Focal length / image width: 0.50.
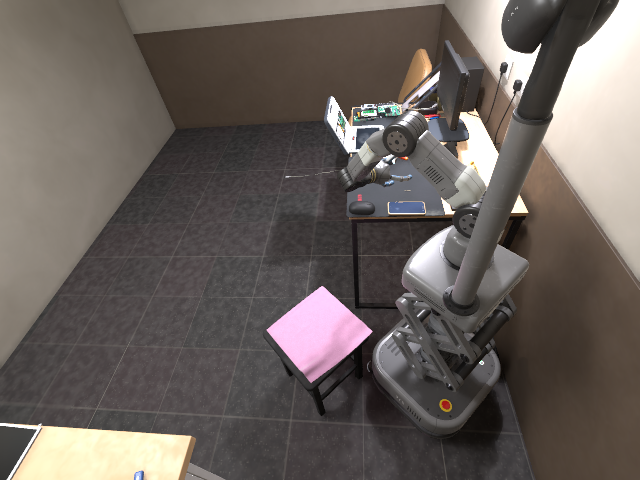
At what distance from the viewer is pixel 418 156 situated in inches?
31.73

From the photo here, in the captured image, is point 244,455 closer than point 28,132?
Yes

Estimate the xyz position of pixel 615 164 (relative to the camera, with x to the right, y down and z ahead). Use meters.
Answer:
(0.814, -0.208, 0.907)

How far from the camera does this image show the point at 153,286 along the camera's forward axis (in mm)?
2210

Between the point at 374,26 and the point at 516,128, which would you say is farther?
the point at 374,26

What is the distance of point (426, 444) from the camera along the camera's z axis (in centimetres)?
144.6

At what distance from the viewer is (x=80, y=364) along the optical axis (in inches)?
73.83

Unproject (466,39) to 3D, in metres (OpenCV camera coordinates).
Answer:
(0.945, -1.293, 2.124)

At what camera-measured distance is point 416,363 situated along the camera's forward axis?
133.8 cm

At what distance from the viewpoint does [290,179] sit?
287.2 centimetres

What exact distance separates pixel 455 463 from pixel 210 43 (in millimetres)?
3600

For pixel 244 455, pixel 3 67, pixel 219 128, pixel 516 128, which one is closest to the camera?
pixel 516 128

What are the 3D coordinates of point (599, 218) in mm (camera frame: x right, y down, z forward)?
(824, -63, 970)

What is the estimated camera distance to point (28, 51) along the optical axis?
2089 millimetres

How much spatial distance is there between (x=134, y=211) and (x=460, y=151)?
2551 millimetres

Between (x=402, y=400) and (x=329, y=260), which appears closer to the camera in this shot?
(x=402, y=400)

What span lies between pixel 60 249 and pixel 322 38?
2.702 meters

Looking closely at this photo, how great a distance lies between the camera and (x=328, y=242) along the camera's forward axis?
2321mm

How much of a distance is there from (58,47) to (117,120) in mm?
635

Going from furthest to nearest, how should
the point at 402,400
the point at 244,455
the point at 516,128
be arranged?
the point at 244,455 → the point at 402,400 → the point at 516,128

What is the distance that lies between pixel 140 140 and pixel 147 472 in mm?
3138

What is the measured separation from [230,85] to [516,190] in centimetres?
337.8

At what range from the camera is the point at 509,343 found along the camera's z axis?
1.550 m
